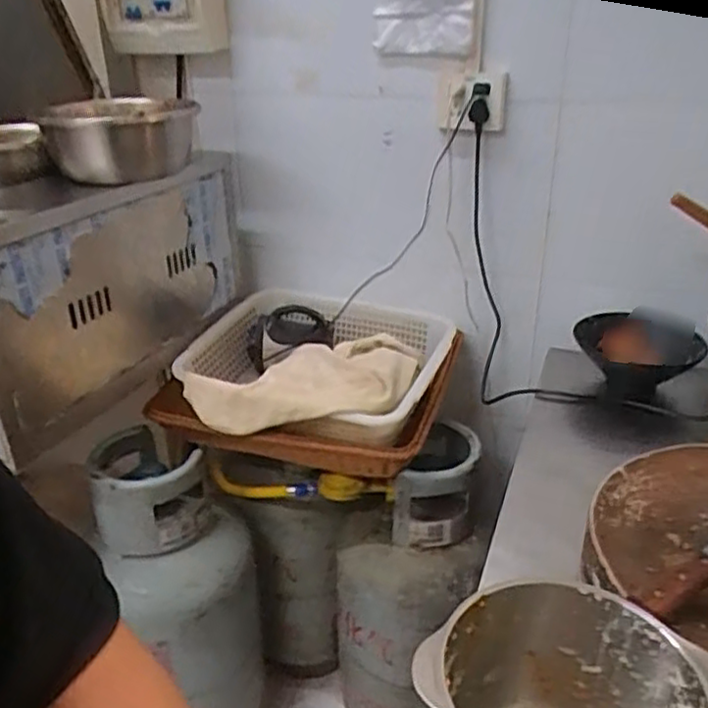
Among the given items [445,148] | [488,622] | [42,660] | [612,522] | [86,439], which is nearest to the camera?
[42,660]

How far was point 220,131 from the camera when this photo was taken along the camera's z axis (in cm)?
115.7

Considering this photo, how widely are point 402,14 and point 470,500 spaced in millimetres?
712

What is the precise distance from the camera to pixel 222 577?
1.131 m

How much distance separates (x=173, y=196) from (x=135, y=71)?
0.254 metres

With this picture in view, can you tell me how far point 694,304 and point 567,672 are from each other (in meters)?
0.765

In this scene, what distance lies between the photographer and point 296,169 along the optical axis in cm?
126.9

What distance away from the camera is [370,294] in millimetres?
1304

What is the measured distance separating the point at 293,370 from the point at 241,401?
109mm

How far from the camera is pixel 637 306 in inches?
47.93

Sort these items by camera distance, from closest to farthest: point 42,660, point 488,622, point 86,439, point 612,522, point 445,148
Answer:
1. point 42,660
2. point 488,622
3. point 612,522
4. point 445,148
5. point 86,439

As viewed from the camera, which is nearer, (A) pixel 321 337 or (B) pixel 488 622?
(B) pixel 488 622

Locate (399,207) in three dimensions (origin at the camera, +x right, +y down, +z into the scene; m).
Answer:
(0.078, -0.250, 1.189)

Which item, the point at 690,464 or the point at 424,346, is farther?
the point at 424,346

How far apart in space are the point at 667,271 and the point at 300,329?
61.1 cm

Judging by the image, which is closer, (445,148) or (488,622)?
(488,622)

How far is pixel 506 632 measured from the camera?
1.922ft

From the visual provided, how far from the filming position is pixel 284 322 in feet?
4.098

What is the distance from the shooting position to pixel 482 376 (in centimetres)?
135.8

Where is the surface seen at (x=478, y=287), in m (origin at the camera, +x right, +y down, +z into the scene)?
(0.215, -0.115, 1.209)

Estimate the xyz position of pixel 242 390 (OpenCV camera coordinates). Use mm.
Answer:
(-173, 57, 1086)

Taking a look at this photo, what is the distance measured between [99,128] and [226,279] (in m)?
0.345

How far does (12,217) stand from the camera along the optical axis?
1.043 metres
